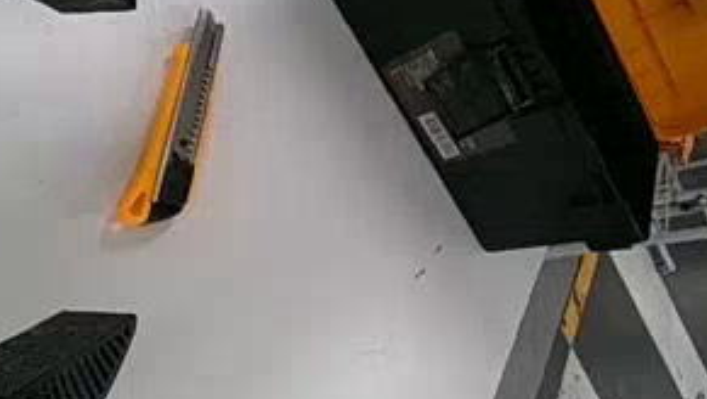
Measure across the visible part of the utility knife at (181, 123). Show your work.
Real size ≈ 2.9 cm
Edges: (154, 114), (202, 131)
Size in the image = sqrt((202 - 154)^2 + (131 - 114)^2) = 51 px
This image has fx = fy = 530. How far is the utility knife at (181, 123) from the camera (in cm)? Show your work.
Distance = focal length * real size / size in the image = 530 * 2.9 / 51 = 30.1 cm
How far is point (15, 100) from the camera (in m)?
0.264
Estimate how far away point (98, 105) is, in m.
0.293
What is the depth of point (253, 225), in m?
0.345
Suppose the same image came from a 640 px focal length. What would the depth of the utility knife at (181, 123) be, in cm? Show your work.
Distance = focal length * real size / size in the image = 640 * 2.9 / 51 = 36.4 cm
